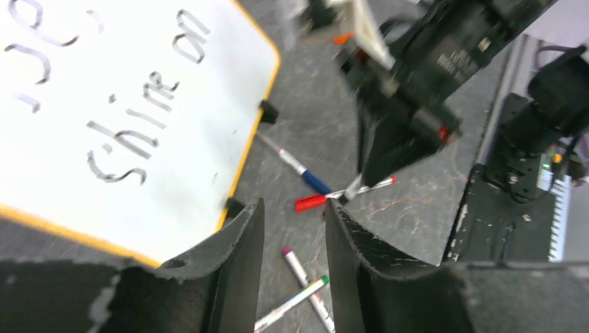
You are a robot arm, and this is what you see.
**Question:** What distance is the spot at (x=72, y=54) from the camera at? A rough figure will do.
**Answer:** approximately 10in

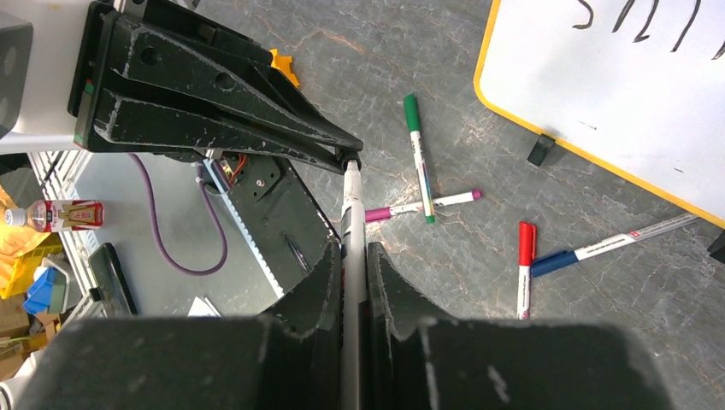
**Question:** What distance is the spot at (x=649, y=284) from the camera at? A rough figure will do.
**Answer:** approximately 12in

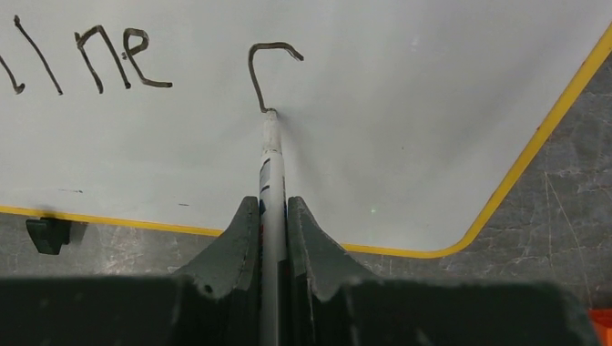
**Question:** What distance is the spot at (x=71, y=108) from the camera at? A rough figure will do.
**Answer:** approximately 7in

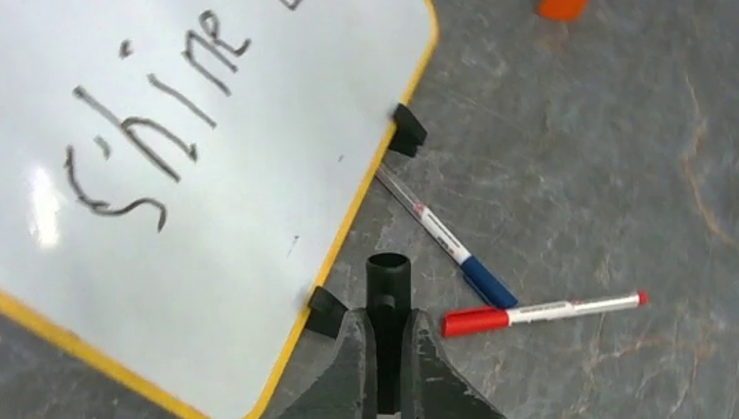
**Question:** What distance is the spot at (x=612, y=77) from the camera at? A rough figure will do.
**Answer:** approximately 20in

